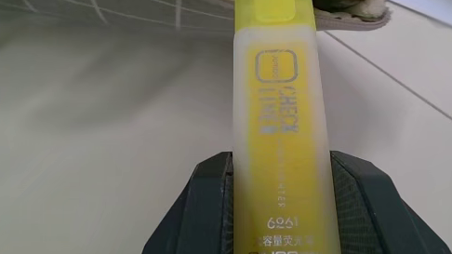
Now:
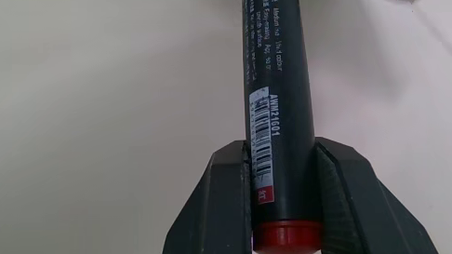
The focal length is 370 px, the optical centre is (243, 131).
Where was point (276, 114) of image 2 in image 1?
moved
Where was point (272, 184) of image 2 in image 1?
moved
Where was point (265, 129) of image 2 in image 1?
moved
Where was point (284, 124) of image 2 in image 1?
moved
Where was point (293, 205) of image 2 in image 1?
moved
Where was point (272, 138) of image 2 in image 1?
moved
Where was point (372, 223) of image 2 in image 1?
on the gripper
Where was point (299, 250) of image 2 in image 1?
on the gripper
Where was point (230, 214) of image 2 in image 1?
on the gripper
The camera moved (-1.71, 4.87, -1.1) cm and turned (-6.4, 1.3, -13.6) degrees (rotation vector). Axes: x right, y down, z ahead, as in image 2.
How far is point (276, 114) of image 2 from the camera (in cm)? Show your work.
In image 1: it moved, so can't triangulate
Depth ≈ 8.8 cm
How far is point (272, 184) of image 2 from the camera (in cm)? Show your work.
In image 1: it moved, so can't triangulate
Depth ≈ 8.1 cm
